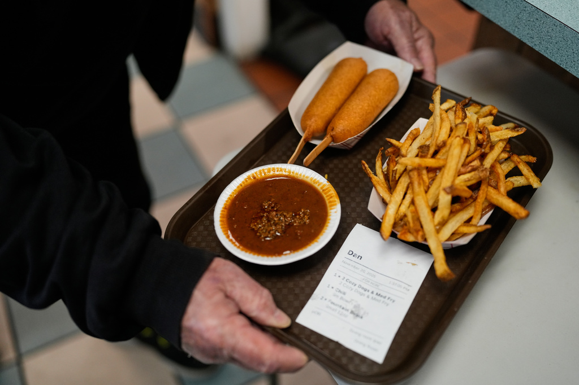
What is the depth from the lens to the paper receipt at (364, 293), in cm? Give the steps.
Edges: (395, 238), (342, 345)
Actual size across the view ≈ 10.8 cm
Size in the image = √((395 - 342)² + (345 - 238)²) = 119 px
Focal length ≈ 560 px
Distance = focal length × actual size / size in the image = 560 × 10.8 / 119 = 50.8 cm
